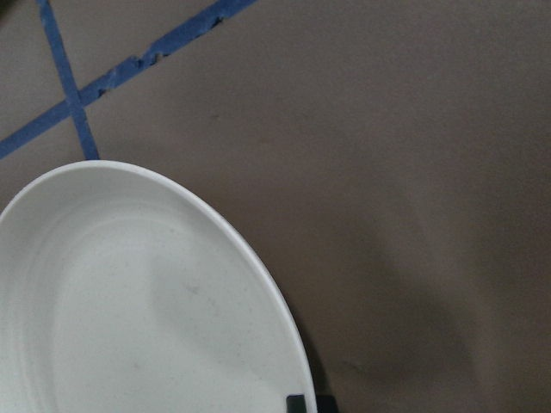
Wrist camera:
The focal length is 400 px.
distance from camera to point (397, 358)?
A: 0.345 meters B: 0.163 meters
B: 0.163 meters
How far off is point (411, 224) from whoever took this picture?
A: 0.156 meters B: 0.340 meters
A: 0.156 meters
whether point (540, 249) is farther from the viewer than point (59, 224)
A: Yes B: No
B: No
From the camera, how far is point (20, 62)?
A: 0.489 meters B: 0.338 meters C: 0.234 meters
C: 0.234 meters
